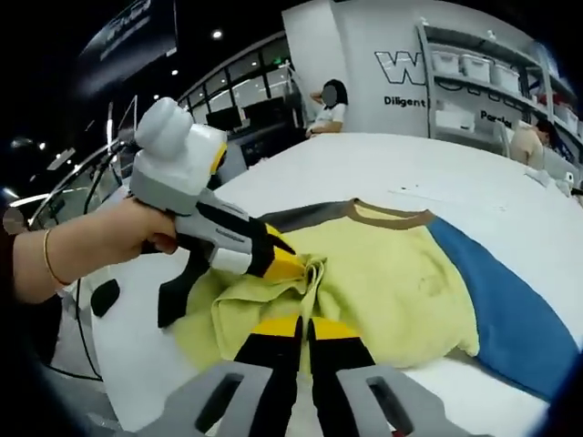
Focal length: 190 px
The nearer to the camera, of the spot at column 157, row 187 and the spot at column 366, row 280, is the spot at column 157, row 187.
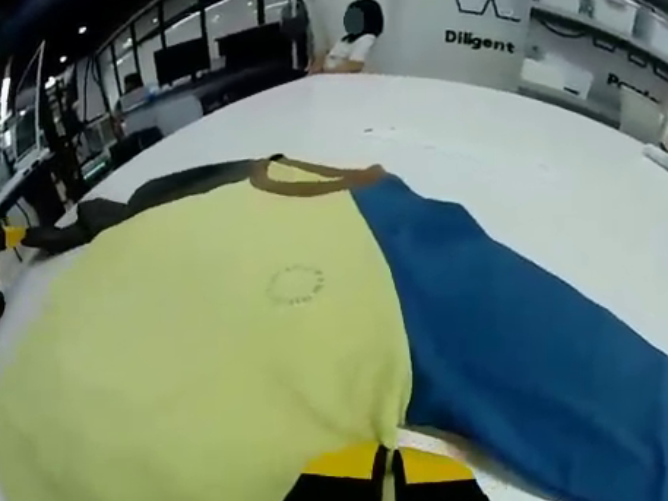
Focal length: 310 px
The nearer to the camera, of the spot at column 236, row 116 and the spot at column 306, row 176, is the spot at column 306, row 176.
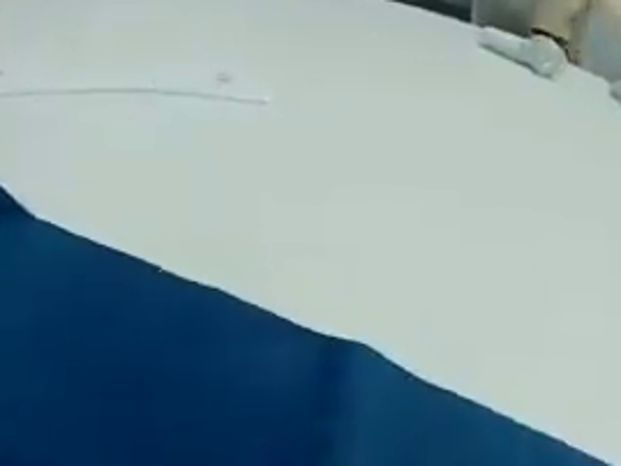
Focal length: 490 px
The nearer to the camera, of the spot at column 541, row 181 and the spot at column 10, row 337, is the spot at column 10, row 337.
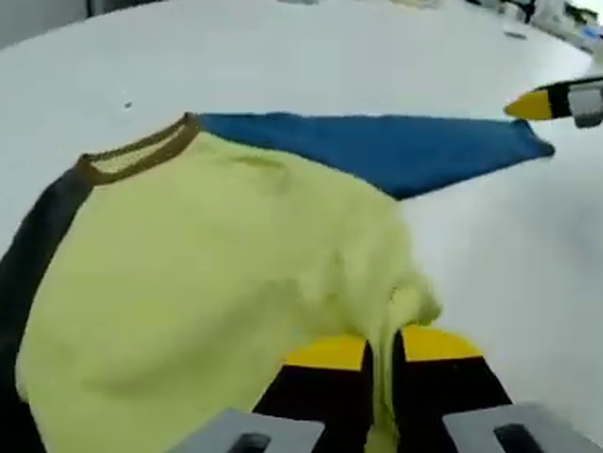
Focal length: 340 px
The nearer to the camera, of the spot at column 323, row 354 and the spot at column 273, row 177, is the spot at column 323, row 354.
